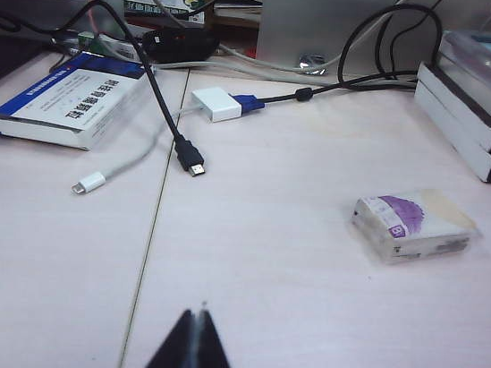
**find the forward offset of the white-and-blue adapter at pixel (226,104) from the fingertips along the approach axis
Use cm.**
Approximately 39.1 cm.

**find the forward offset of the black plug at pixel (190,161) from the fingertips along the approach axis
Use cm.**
Approximately 26.8 cm.

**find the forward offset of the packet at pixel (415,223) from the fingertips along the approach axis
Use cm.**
Approximately 18.1 cm.

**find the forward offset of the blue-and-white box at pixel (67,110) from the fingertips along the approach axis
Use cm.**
Approximately 31.8 cm.

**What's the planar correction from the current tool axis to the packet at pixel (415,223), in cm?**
Aligning the claw with the packet at pixel (415,223) in the tool frame takes 14.2 cm to the right and 10.9 cm down.

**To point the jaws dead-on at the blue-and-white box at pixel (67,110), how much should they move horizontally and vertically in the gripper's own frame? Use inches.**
You'd move 6.4 in to the left and 2.9 in down.

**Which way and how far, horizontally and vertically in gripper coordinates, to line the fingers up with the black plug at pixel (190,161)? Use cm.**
The sideways and vertical offset from the gripper's axis to the black plug at pixel (190,161) is 3.5 cm to the left and 10.5 cm down.

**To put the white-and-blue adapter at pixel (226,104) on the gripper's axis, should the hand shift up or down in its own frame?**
You'd move down.

